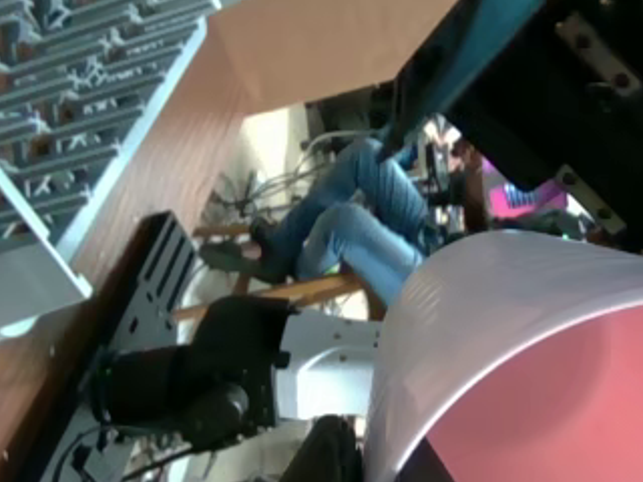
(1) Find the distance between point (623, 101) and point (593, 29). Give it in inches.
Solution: 1.1 in.
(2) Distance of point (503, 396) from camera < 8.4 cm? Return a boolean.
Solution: False
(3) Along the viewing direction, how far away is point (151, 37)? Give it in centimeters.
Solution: 61.1 cm.
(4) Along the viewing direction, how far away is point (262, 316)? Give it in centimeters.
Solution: 44.9 cm.
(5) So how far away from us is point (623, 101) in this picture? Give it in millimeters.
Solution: 218 mm.
